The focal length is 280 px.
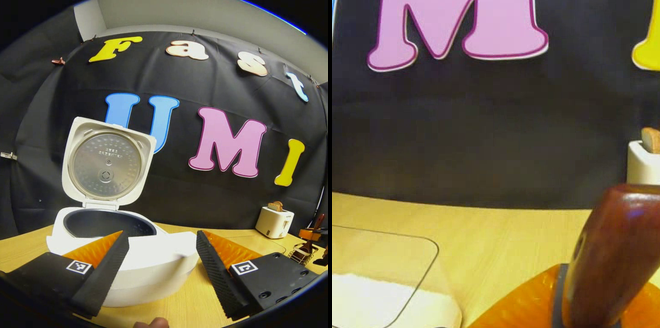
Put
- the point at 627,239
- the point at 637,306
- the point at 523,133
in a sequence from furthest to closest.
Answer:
the point at 523,133, the point at 637,306, the point at 627,239

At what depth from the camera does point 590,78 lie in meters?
0.437

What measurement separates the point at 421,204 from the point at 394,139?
19.6 cm

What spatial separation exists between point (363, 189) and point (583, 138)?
57.4 cm

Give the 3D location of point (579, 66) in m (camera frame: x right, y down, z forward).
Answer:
(0.135, -0.190, 0.430)

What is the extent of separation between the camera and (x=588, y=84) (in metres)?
0.443

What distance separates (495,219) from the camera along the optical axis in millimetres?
576

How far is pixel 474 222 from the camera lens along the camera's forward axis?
0.567 metres

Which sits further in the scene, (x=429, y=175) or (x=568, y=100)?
(x=429, y=175)

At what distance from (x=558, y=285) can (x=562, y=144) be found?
1.416 feet

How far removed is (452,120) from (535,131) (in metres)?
0.164

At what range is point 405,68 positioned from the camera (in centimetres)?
49.2

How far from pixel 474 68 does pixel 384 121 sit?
23.9 cm

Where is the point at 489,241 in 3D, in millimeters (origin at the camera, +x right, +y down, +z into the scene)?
(-18, 157, 480)

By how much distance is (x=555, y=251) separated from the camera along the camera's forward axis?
1.393ft

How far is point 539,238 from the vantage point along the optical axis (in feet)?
1.559

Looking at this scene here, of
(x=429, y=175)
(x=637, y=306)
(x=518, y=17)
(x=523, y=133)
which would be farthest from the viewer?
(x=429, y=175)

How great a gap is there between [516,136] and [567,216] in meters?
0.214

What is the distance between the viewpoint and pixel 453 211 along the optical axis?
24.84 inches

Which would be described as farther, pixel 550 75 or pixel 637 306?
pixel 550 75

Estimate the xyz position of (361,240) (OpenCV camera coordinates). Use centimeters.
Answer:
(-19.7, 12.0, 34.4)

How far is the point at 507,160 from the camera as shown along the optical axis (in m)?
0.556

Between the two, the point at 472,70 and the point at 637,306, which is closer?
the point at 637,306
